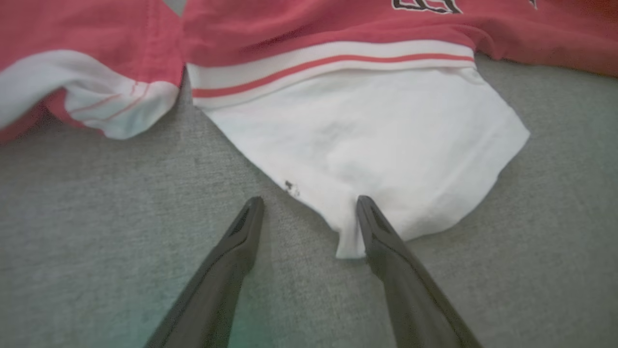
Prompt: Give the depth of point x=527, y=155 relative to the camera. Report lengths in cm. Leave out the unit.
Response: 13.0

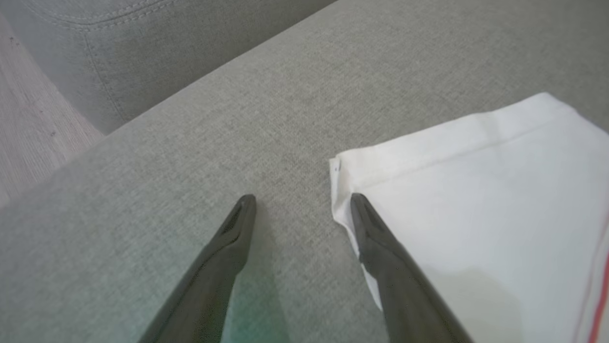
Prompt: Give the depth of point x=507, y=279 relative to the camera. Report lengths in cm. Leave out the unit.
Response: 9.2

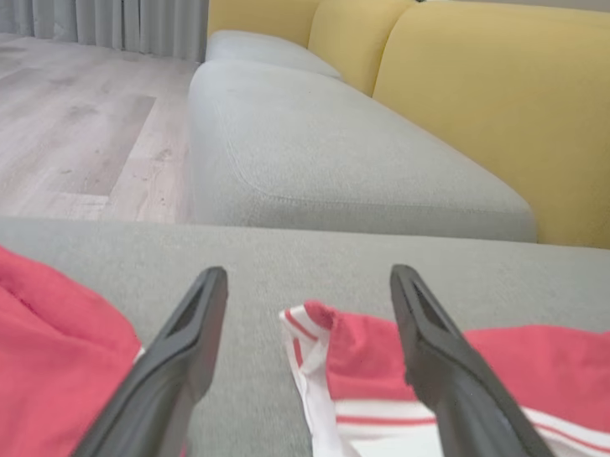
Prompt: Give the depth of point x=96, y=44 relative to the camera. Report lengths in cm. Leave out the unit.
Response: 313.4

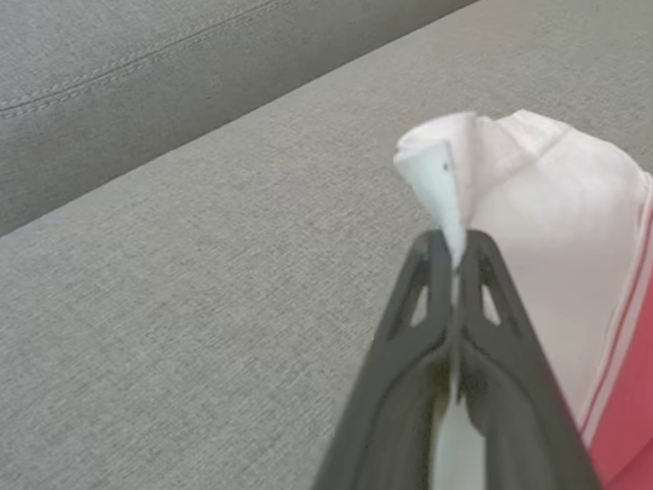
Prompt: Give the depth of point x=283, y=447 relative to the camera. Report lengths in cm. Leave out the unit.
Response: 20.0

